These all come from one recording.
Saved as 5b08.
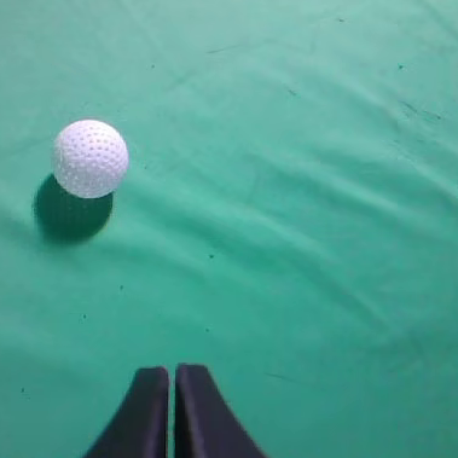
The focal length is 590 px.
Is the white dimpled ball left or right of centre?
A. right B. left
B
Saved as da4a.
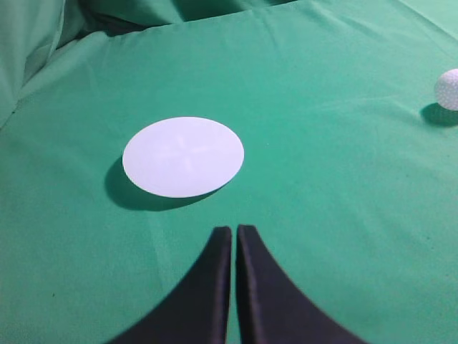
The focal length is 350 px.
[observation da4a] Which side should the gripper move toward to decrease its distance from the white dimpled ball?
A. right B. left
A
